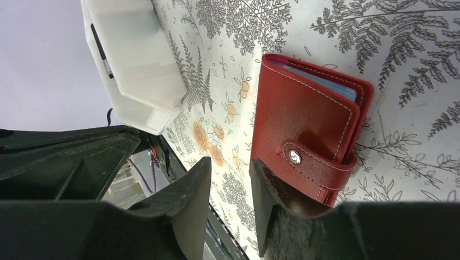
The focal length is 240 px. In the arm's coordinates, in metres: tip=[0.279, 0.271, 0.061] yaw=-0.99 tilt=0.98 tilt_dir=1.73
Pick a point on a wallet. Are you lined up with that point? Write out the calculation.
Wallet: at (313, 100)
Spot straight below the gripper: (273, 142)
Gap right in the picture ≈ 0.027 m
Gap up in the picture ≈ 0.041 m
Picture right, in the arm's axes = (cos(yaw), sin(yaw)) = (cos(-0.99), sin(-0.99)) = (0.549, -0.836)
Picture up, in the arm's axes = (-sin(yaw), cos(yaw)) = (0.836, 0.549)
Move = gap right × picture right + gap up × picture up = 0.027 × (0.549, -0.836) + 0.041 × (0.836, 0.549) = (0.049, 0.000) m
Target = tip + move = (0.279, 0.271) + (0.049, 0.000) = (0.328, 0.271) m
Distance to move = √(0.049² + 0.000²) = 0.049 m
Lined up (within 0.02 m)? 0.049 ≥ 0.02, so no
